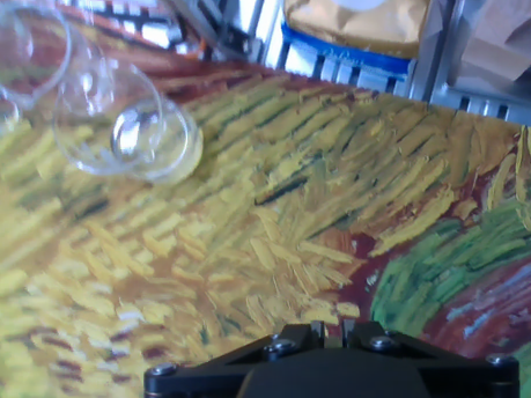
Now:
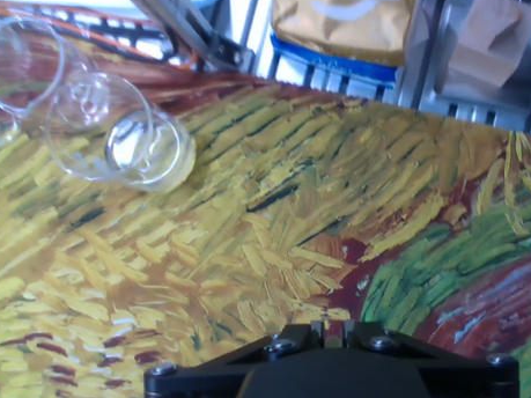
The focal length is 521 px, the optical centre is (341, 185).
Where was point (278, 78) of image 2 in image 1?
[287, 68]
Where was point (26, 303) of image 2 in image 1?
[30, 297]
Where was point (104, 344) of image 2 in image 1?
[110, 339]
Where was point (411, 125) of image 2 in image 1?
[422, 118]
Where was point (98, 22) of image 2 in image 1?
[103, 8]
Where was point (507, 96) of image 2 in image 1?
[520, 90]
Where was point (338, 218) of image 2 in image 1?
[347, 212]
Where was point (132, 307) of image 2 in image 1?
[138, 301]
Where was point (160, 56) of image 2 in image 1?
[166, 43]
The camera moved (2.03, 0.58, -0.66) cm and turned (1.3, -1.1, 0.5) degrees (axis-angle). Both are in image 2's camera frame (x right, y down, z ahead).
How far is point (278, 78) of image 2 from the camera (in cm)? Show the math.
Same point in image 1: (287, 68)
Lens distortion: small
Corrected for the turn = (287, 68) rotated by (-1.3, 1.1, -0.5) degrees = (296, 81)
Shift in x = 296 - 278 = 18 px
Pixels from centre = 296 - 341 = -45 px
Depth = (focal length * move right - pixels from centre * move ahead) / shift = (521 * 2.03 - (-45) * (-0.66)) / 18 = (1057.63 - 29.7) / 18 = 1027.93 / 18 = 57.1 cm
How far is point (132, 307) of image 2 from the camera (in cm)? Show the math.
Same point in image 1: (138, 301)
Lens distortion: small
Corrected for the turn = (138, 301) rotated by (-1.3, 1.1, -0.5) degrees = (149, 314)
Shift in x = 149 - 132 = 17 px
Pixels from centre = 149 - 341 = -192 px
Depth = (focal length * move right - pixels from centre * move ahead) / shift = (521 * 2.03 - (-192) * (-0.66)) / 17 = (1057.63 - 126.72) / 17 = 930.91 / 17 = 54.8 cm
